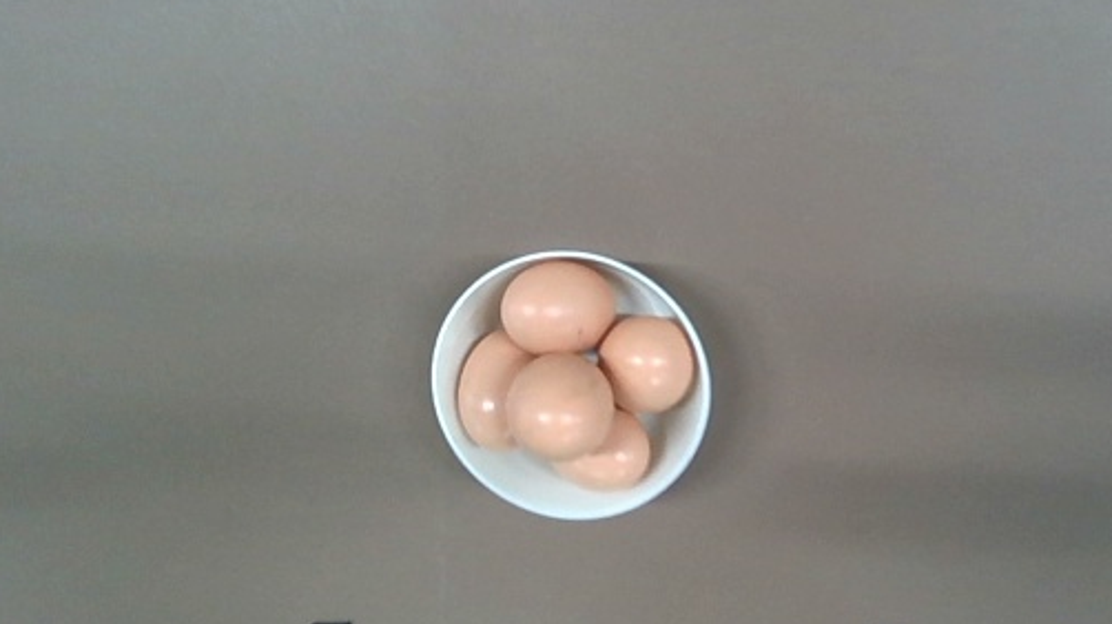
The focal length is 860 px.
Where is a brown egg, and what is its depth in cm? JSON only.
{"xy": [557, 308], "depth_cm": 34.8}
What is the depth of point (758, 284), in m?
0.391
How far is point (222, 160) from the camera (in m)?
0.394
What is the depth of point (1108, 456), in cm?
40.1
